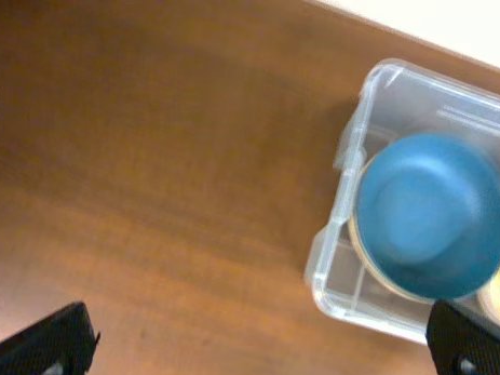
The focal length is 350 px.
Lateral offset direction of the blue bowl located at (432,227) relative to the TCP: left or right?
Right.
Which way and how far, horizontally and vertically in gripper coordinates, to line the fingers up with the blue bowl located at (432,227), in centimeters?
Right: 22.4 centimeters / down: 17.1 centimeters.
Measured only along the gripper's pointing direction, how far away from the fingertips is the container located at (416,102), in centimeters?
35.2 centimeters.
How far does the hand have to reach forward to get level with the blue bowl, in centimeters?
32.8 centimeters.
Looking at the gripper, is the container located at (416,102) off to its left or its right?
Right.
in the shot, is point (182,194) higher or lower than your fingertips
Higher.
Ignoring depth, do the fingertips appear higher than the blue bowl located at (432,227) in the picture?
No.
